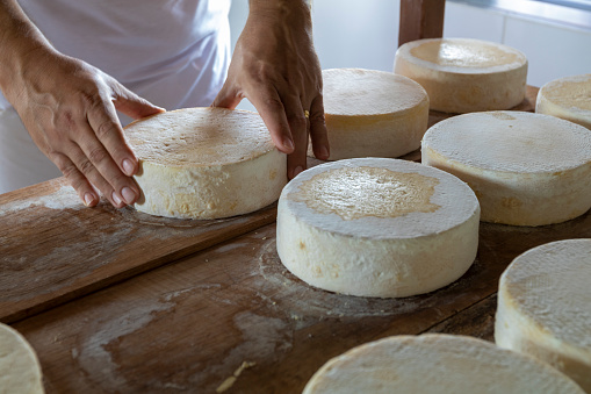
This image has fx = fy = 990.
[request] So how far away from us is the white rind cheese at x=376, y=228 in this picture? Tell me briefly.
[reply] Roughly 31.4 inches.
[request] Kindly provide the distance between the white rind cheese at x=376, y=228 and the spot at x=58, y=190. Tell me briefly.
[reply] The distance is about 13.5 inches.
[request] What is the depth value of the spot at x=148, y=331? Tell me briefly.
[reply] The depth is 30.3 inches.
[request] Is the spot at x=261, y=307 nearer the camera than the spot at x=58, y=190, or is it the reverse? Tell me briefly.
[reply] That's the spot at x=261, y=307.
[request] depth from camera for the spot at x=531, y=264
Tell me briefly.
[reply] 29.8 inches, roughly.
